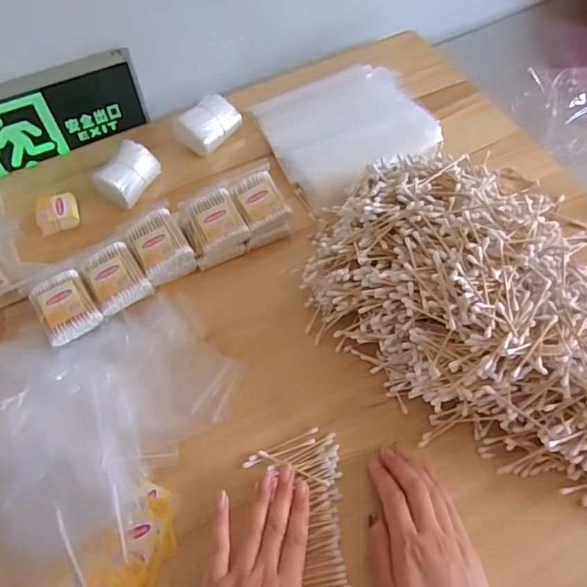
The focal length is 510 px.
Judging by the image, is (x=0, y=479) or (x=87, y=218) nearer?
(x=0, y=479)

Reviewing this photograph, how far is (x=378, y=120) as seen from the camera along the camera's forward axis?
691 millimetres

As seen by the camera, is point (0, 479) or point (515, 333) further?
point (0, 479)

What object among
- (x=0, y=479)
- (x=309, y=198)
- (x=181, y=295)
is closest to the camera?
(x=0, y=479)

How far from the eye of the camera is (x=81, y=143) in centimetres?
69.4

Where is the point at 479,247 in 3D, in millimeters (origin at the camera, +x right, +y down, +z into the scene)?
(157, -39, 430)

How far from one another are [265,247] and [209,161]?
17.1 centimetres

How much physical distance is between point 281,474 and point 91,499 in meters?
0.17

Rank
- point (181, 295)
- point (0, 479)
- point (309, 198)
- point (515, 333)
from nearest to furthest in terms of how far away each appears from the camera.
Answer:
point (515, 333) < point (0, 479) < point (181, 295) < point (309, 198)

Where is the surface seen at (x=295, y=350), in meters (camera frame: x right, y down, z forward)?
(0.002, 0.059, 0.532)

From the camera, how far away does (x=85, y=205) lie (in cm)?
63.7

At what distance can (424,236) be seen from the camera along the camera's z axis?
46.5 cm

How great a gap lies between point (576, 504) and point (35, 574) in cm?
46.8

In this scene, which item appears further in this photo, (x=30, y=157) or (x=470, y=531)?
(x=30, y=157)

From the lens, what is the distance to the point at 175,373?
0.51 meters

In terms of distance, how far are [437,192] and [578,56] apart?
866mm

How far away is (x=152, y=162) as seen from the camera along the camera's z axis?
644 millimetres

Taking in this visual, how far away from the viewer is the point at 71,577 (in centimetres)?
43.0

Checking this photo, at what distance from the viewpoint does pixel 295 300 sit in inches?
21.74

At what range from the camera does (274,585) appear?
39.4 centimetres

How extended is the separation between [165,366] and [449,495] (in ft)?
0.96

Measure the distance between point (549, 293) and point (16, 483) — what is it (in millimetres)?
496

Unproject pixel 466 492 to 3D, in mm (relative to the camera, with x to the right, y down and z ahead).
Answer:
(155, 178, 457)
